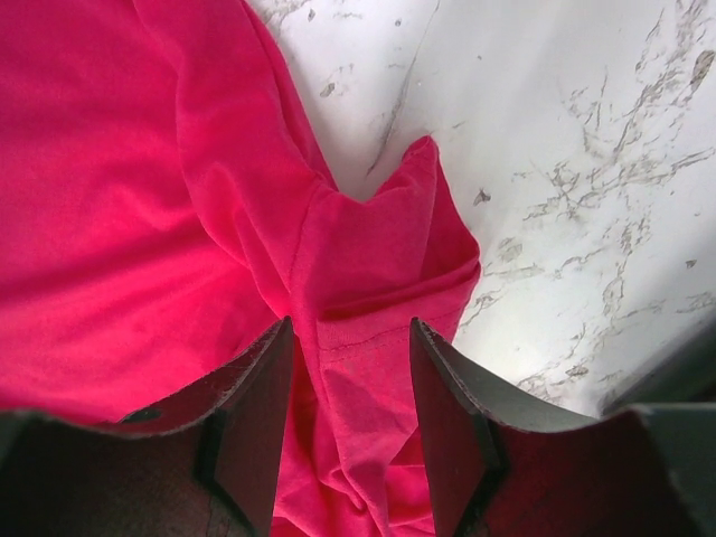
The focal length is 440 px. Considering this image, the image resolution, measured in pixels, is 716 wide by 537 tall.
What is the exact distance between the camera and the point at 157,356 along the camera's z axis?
0.781 feet

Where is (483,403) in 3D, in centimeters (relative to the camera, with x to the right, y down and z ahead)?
(2.3, 2.5, 8.0)

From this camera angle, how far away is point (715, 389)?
21.6 centimetres

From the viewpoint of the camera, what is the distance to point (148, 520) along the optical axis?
53 millimetres

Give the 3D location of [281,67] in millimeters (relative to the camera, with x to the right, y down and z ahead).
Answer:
(-28, -77, 166)

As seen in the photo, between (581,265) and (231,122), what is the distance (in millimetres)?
180

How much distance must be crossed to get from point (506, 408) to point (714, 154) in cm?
19.8

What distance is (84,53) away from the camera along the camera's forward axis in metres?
0.17

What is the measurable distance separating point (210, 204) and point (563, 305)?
18.5 cm

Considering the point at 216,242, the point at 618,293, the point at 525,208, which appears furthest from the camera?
the point at 618,293

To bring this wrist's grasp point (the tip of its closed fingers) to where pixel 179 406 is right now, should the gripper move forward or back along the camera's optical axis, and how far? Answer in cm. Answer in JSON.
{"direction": "back", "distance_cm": 7.0}

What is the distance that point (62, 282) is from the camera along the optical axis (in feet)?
0.70

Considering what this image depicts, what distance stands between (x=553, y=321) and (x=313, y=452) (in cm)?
14.4

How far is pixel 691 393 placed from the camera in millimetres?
222

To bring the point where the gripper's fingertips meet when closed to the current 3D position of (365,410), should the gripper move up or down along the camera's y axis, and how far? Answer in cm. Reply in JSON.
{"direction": "down", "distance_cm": 4.1}

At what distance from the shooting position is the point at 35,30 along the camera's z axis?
0.17 metres

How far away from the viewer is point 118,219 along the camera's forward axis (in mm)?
200

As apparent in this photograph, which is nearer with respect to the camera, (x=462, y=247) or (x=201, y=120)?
(x=201, y=120)

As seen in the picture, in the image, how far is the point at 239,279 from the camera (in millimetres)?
217

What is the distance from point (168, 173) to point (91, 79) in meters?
0.04

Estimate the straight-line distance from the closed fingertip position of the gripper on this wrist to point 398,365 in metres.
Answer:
0.05

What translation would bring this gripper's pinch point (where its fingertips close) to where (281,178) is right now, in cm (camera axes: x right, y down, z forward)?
(-2.6, -5.5, 1.3)

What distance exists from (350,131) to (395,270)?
64mm

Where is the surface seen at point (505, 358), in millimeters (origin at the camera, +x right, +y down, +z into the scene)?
(85, 51, 249)

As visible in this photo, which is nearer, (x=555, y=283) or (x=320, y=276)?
(x=320, y=276)

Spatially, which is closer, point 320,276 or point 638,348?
point 320,276

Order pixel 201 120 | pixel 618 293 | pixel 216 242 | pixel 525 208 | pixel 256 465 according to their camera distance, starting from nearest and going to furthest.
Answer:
pixel 256 465 → pixel 201 120 → pixel 216 242 → pixel 525 208 → pixel 618 293
